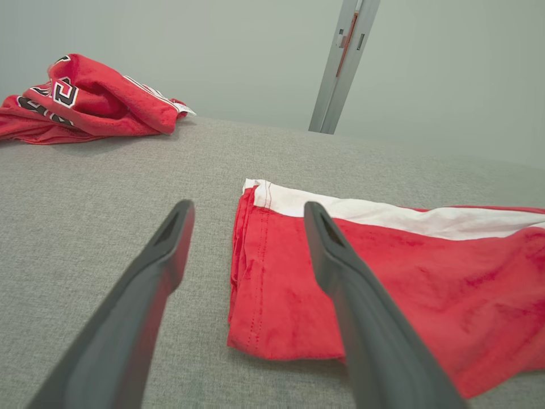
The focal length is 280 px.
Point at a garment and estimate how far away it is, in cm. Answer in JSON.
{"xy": [93, 104], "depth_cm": 30.7}
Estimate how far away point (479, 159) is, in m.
0.460
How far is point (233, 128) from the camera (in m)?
0.428
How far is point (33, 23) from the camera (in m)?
0.653
